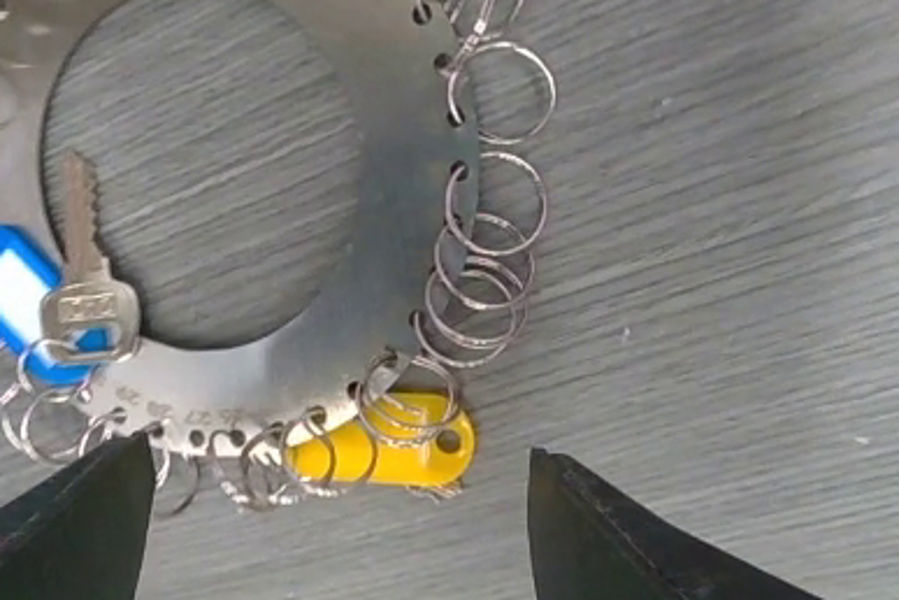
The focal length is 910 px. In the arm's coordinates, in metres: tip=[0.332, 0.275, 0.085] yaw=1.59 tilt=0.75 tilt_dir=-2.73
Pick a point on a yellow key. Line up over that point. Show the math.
Yellow key: at (433, 463)
Spot straight below the gripper: (436, 389)
Gap right in the picture ≈ 0.000 m
Gap up in the picture ≈ -0.017 m
Picture right, in the arm's axes = (cos(yaw), sin(yaw)) = (cos(1.59), sin(1.59)) = (-0.019, 1.000)
Picture up, in the arm's axes = (-sin(yaw), cos(yaw)) = (-1.000, -0.019)
Move = gap right × picture right + gap up × picture up = 0.000 × (-0.019, 1.000) + (-0.017) × (-1.000, -0.019) = (0.017, 0.000) m
New position = tip + move = (0.332, 0.275) + (0.017, 0.000) = (0.349, 0.275) m
Length of the move = √(0.017² + 0.000²) = 0.017 m
Already lined up (within 0.02 m)? 0.017 < 0.02, so yes
